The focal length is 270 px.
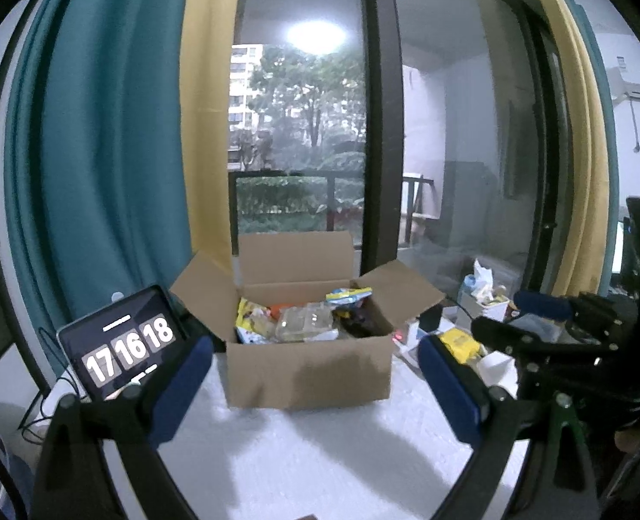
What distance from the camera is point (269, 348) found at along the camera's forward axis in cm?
35.8

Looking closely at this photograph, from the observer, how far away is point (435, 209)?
69.7 cm

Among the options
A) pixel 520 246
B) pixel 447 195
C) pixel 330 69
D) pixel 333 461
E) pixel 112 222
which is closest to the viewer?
pixel 333 461

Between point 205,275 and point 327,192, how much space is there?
0.339 m

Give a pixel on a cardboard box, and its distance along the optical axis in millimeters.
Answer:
(310,374), 368 millimeters

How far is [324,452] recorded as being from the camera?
0.308m

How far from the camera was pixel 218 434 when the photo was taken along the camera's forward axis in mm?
318

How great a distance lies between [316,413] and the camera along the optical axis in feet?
1.254

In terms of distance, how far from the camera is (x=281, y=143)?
21.85 inches

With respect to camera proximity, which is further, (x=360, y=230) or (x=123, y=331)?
(x=360, y=230)

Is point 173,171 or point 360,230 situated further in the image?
point 360,230

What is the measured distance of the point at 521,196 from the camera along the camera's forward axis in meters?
0.812

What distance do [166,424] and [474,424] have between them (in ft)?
0.316

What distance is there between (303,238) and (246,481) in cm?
48.1

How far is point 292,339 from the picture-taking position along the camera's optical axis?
1.235 ft

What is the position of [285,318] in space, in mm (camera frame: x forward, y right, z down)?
(421, -56, 95)

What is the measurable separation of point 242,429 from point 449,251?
0.747 m

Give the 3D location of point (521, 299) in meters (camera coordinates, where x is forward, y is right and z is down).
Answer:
(0.172, 0.169, 0.032)

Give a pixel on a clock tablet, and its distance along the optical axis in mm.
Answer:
(123, 348), 348 mm

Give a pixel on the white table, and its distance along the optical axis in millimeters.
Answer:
(315,460), 294 millimeters
